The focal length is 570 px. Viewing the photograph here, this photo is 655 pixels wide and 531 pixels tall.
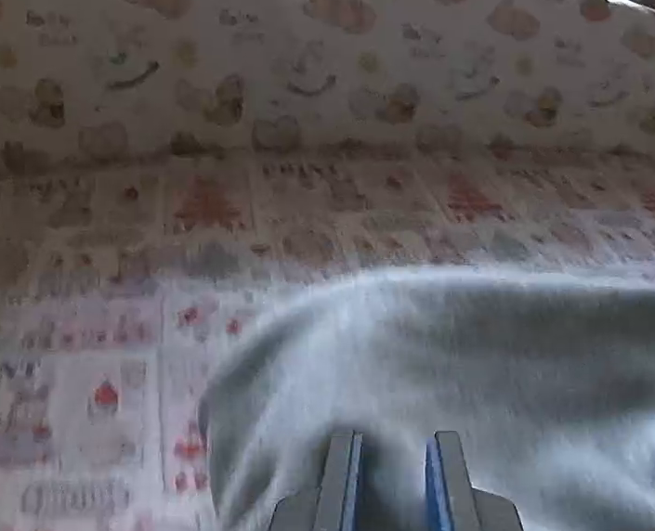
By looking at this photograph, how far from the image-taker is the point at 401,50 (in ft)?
1.21

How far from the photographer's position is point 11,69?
0.32m

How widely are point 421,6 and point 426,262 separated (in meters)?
0.17

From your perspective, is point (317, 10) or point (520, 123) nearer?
point (317, 10)

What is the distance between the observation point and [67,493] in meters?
0.18

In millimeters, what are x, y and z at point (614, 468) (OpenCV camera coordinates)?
(86, 61, 149)

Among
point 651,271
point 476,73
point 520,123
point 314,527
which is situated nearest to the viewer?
point 314,527

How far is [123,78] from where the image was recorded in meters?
0.34

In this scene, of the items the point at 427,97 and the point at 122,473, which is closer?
the point at 122,473

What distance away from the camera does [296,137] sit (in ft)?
1.30

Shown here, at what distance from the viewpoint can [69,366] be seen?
0.23 m

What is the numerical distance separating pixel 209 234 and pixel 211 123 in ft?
0.33

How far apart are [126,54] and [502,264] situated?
266 millimetres

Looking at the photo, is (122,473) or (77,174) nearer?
(122,473)

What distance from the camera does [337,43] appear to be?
1.164 ft

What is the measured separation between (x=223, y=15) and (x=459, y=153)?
205 mm

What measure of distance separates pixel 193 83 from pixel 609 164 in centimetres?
34.8

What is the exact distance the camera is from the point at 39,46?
1.027 ft

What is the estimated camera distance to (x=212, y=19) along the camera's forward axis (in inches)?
13.00

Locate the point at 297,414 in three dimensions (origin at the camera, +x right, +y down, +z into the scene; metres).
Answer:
(-0.008, 0.039, 0.148)

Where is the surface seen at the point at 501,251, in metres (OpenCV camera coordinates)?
(0.103, -0.009, 0.329)

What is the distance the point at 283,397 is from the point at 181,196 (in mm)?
221

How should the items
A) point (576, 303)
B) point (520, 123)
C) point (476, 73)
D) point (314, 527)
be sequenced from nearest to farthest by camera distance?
point (314, 527)
point (576, 303)
point (476, 73)
point (520, 123)
